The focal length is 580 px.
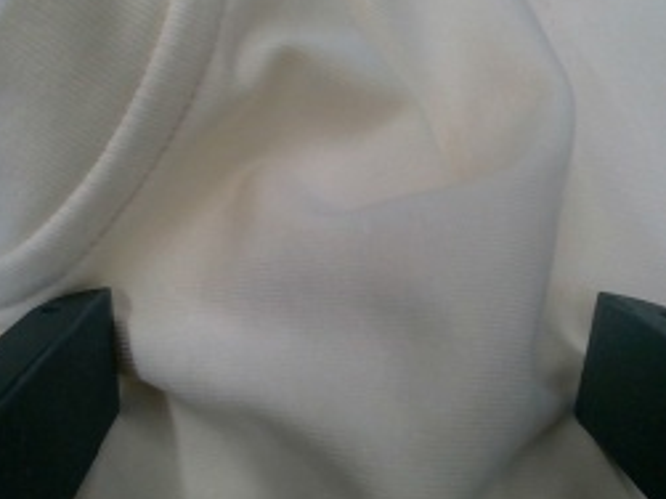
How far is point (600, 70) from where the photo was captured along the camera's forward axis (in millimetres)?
141

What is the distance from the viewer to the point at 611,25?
15.1 centimetres

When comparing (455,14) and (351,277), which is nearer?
(351,277)

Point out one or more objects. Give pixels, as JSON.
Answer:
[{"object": "ribbed hem", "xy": [147, 142]}]

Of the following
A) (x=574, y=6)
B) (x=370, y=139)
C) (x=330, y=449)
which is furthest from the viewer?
(x=574, y=6)

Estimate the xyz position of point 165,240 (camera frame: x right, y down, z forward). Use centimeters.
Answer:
(-3.1, -0.2, 10.6)

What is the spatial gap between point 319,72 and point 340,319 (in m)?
0.050

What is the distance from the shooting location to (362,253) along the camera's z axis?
10.0 cm

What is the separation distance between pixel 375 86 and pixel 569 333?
0.062 metres

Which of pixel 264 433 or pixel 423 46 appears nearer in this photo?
pixel 264 433

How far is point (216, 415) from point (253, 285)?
0.078ft

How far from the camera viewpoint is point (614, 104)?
135mm

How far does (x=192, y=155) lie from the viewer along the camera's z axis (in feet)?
0.349

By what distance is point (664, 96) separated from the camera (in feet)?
0.480

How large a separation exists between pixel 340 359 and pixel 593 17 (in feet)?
0.363

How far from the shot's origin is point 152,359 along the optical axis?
0.096 metres

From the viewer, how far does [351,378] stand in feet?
0.320

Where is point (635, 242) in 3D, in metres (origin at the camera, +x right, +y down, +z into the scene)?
(0.060, -0.001, 0.119)
